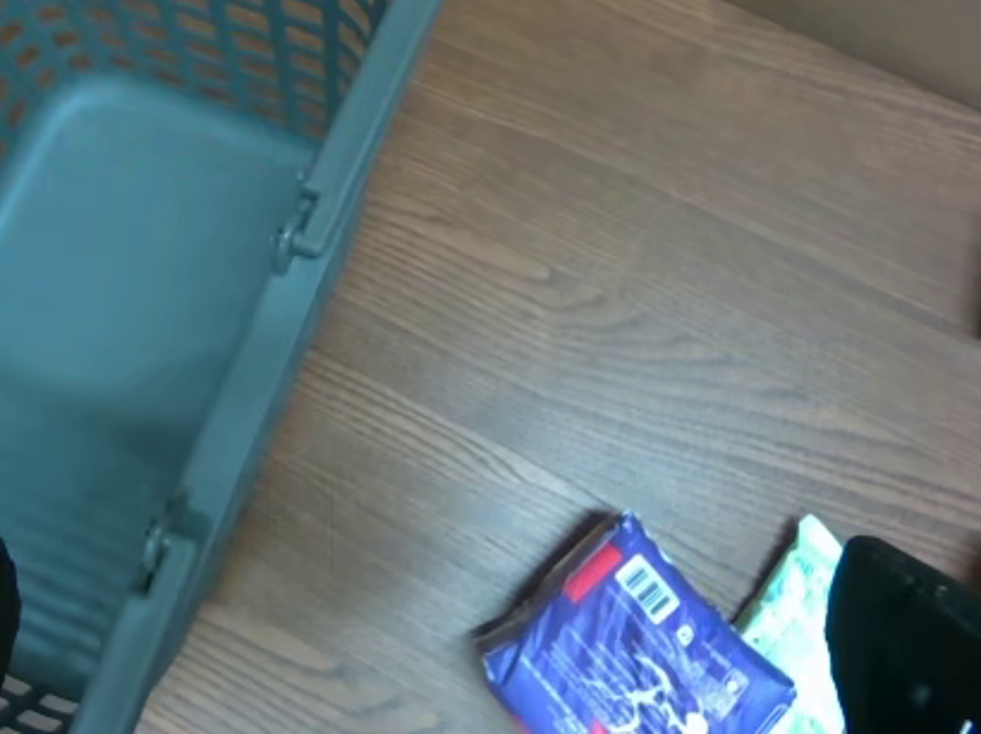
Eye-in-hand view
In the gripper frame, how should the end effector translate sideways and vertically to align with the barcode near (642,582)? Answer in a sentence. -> You'd move 13 cm right and 25 cm down.
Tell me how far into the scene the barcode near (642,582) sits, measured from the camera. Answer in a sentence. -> I'd say 42 cm.
